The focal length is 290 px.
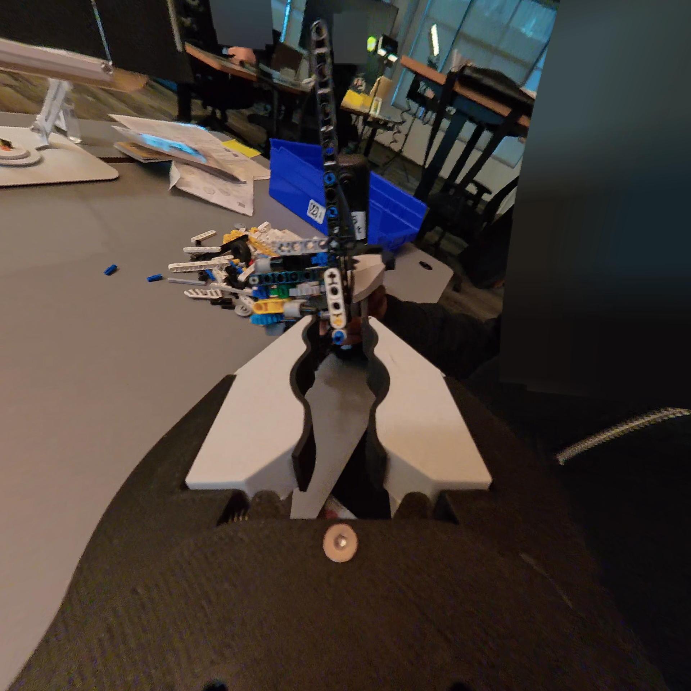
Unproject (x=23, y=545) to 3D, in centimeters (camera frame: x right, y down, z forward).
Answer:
(-17.9, 11.1, 16.1)

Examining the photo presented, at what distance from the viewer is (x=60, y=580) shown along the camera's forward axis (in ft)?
0.52

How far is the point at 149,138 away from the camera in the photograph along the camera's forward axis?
54.2 centimetres

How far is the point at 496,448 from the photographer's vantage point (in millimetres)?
71

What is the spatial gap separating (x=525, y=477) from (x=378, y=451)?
0.03 meters

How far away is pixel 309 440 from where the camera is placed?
0.238 ft

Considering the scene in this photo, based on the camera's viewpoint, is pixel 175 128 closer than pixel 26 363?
No

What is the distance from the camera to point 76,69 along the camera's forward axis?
1.089 ft

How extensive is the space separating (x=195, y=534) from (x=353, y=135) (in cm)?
540.7

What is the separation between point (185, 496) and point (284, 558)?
27 millimetres

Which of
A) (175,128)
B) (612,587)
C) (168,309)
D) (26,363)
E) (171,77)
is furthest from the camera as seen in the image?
(175,128)

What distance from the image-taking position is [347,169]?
27.4cm

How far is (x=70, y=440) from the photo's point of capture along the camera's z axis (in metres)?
0.20

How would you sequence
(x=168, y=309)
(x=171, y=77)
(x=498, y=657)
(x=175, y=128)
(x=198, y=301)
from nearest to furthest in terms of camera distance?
(x=498, y=657)
(x=168, y=309)
(x=198, y=301)
(x=171, y=77)
(x=175, y=128)

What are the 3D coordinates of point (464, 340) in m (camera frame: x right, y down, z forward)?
(0.153, -0.007, 0.375)

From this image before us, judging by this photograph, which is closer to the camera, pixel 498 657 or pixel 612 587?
pixel 498 657

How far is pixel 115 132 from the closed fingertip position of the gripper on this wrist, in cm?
73.2

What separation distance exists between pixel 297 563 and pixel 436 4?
747.5cm

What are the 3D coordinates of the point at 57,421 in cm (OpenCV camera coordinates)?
(-20.6, 5.4, 20.7)

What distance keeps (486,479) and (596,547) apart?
14.9cm

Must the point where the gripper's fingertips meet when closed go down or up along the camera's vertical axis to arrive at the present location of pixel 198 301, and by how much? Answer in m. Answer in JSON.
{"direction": "up", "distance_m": 0.037}

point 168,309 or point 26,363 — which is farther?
point 168,309

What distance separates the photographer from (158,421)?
0.758 feet

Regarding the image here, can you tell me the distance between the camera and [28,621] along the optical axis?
0.475 feet

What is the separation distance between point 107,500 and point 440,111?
1822 millimetres

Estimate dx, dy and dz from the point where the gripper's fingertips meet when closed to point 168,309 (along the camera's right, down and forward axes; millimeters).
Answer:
(-191, -24, 160)

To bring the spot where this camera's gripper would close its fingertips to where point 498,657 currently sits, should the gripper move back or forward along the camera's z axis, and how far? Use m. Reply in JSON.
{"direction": "back", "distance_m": 0.114}
